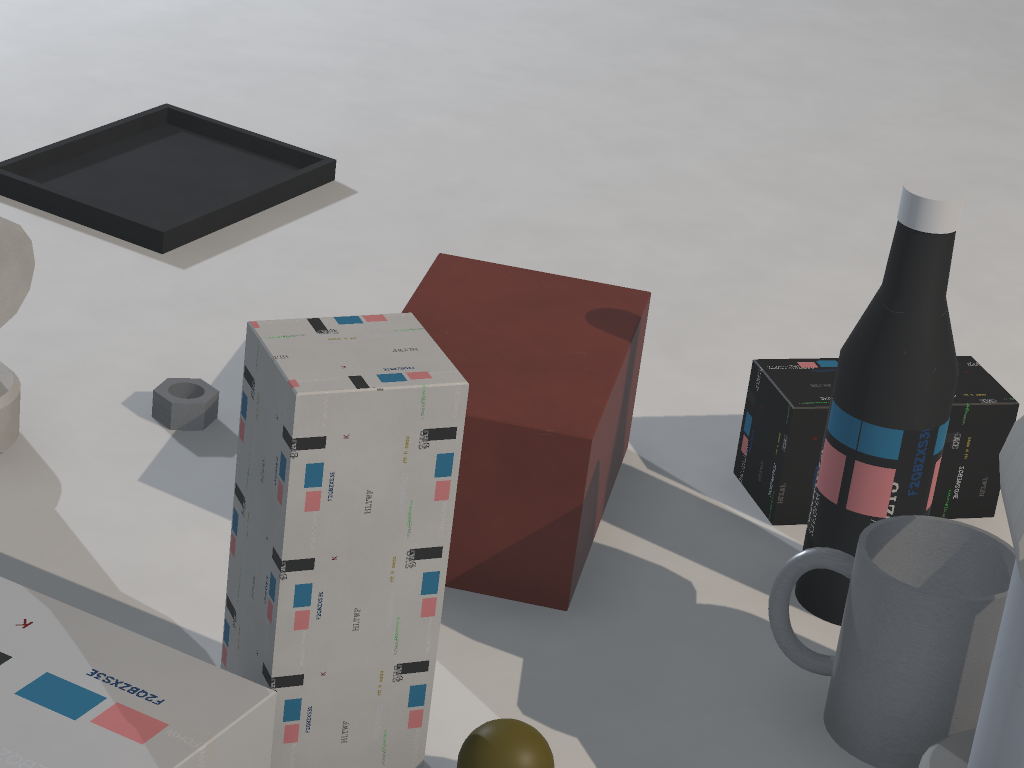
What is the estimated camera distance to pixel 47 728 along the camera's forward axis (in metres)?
0.990

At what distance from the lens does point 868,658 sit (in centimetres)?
114.7

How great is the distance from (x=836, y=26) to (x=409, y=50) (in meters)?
0.436

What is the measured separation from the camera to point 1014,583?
1.053m

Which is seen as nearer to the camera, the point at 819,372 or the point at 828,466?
the point at 828,466

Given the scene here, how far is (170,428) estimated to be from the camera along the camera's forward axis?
1.387 metres

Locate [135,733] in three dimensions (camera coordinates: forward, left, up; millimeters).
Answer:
(994, 151, -140)

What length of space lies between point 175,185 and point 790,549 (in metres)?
0.577

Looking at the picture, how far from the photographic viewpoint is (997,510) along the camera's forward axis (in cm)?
141.6

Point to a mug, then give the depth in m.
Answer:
(904,633), 1.130 m

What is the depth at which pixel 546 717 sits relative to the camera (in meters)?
1.167

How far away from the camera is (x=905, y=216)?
1.202 metres

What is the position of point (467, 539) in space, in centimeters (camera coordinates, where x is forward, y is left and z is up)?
(125.1, 2.2, -7.8)

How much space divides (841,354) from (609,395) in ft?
0.390

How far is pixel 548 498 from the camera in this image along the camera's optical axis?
1233 mm

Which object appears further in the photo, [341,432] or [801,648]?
[801,648]

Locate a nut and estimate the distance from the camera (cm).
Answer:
[185,404], 138.2 cm

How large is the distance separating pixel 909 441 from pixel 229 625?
35.6cm

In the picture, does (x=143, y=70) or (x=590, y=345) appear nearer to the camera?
(x=590, y=345)
